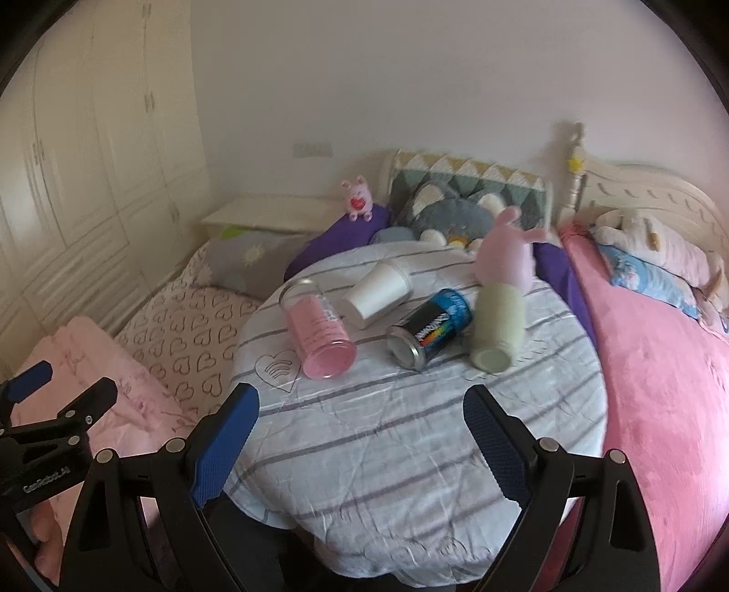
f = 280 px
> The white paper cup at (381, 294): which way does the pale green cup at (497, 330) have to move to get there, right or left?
Left.
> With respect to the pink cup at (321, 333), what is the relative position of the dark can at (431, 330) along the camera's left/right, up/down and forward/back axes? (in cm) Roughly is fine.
Right: 12 centimetres, then up: 0 centimetres, then forward: 1 centimetre.
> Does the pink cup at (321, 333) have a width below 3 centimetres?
No.
